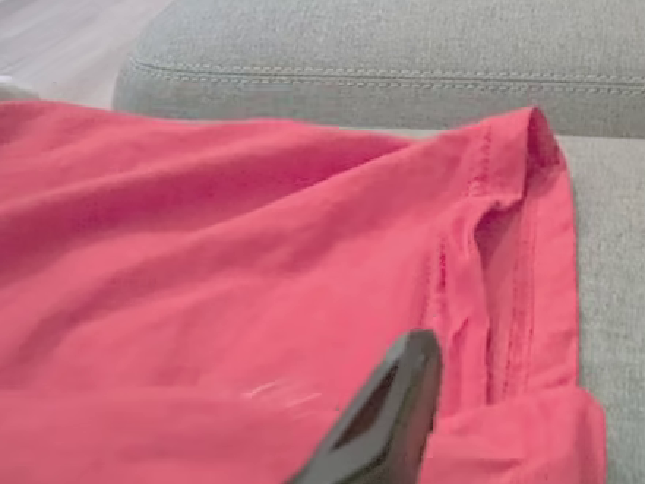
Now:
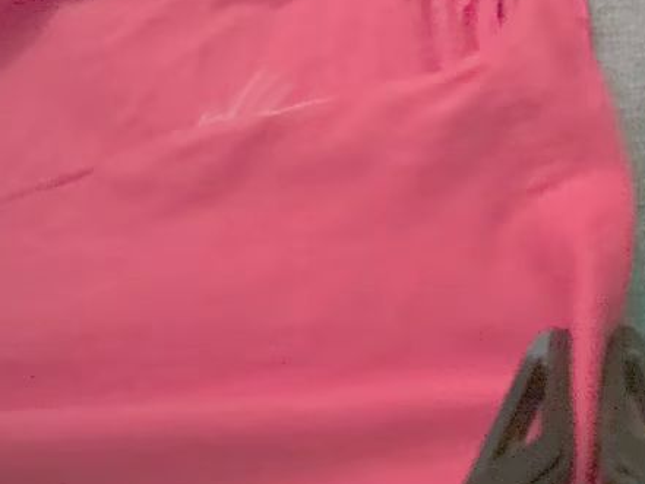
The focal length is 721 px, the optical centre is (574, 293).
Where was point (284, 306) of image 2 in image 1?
out of view
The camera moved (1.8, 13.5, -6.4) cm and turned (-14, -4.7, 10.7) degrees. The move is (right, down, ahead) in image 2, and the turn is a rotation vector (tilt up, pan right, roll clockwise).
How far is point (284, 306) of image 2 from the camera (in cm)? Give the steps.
Same point in image 1: out of view, so can't triangulate
Depth ≈ 12.5 cm
